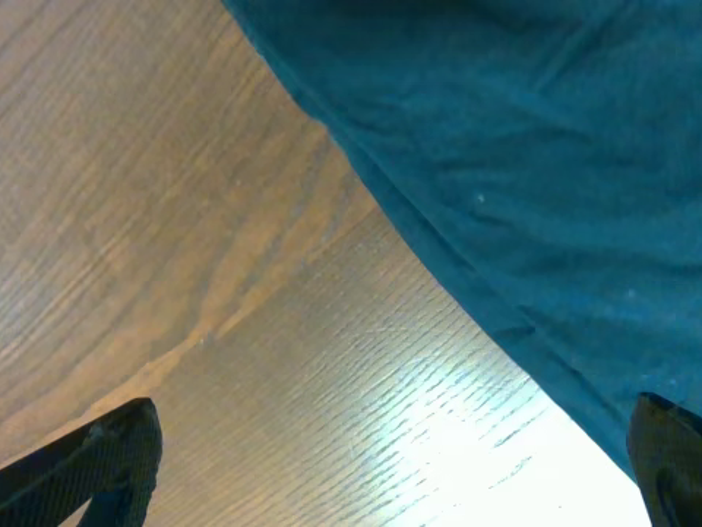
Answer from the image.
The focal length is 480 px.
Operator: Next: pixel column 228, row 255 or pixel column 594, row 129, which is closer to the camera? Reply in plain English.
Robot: Pixel column 594, row 129 is closest.
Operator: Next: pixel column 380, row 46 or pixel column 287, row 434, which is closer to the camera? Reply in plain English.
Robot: Pixel column 380, row 46 is closest.
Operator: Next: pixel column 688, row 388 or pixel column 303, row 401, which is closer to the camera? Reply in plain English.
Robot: Pixel column 688, row 388 is closest.
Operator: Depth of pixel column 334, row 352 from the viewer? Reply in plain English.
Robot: Somewhere near 275 millimeters.
